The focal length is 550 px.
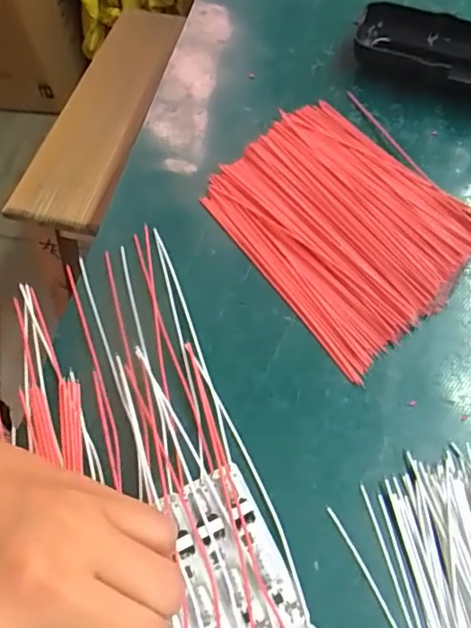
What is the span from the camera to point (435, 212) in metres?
0.31

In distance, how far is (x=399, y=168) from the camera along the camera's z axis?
332mm

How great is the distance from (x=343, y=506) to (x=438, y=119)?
259 millimetres

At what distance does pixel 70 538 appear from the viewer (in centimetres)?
17.9

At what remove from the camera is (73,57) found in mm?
1272

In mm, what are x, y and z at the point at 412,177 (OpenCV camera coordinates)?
(107, -83, 329)

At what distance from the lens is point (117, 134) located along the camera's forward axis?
2.066 feet

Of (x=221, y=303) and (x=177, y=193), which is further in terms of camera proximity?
(x=177, y=193)

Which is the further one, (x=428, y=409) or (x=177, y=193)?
(x=177, y=193)

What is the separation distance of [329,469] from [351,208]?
14.7cm

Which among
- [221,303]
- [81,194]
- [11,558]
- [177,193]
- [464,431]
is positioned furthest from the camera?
[81,194]

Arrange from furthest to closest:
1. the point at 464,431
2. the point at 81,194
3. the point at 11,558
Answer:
the point at 81,194
the point at 464,431
the point at 11,558

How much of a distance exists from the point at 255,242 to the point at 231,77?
5.47 inches

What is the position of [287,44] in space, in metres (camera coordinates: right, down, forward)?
(0.038, -0.197, 0.400)

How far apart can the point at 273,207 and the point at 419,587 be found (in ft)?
0.69

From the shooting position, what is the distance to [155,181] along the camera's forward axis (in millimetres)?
341

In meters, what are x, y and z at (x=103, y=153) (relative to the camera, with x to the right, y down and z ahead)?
(-0.148, -0.181, 0.626)

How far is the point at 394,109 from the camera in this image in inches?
14.50

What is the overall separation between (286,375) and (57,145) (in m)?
0.47

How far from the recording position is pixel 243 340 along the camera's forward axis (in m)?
0.29

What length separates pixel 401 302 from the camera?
294 mm

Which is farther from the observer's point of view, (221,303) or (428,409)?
(221,303)

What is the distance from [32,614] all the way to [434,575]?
168 millimetres
